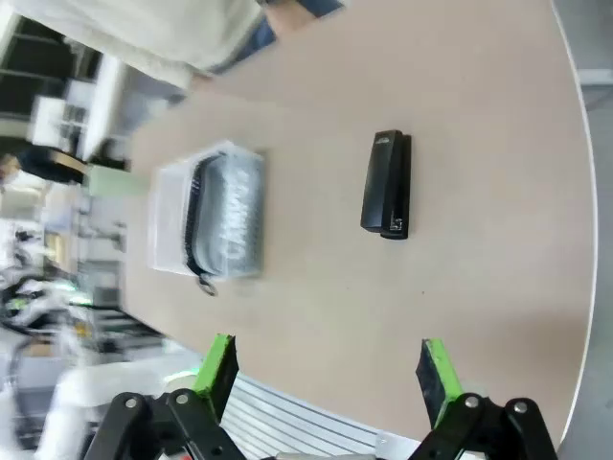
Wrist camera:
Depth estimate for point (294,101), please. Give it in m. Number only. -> 0.518
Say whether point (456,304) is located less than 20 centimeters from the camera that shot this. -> No.
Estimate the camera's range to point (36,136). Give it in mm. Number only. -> 3749
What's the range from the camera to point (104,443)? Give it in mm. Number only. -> 69
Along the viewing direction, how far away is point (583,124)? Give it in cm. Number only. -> 24.4
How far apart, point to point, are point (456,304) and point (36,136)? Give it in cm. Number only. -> 548.7
